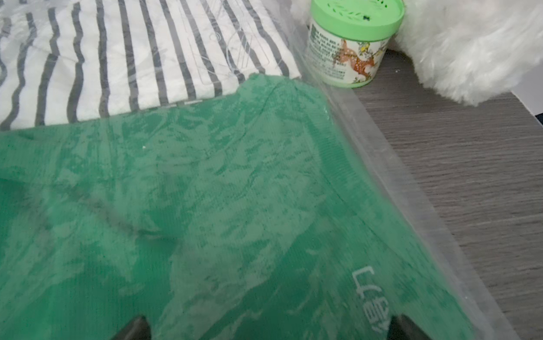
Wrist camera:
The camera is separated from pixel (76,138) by 17.3 centimeters.
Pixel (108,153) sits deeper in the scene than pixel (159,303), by 3.3 centimeters.
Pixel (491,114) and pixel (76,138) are 28.3 centimeters apart.
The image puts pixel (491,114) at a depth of 21.3 centimeters.
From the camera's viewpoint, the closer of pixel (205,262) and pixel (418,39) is pixel (205,262).
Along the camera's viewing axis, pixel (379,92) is 21.9 centimeters out.
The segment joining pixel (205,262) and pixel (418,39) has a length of 19.7 centimeters.
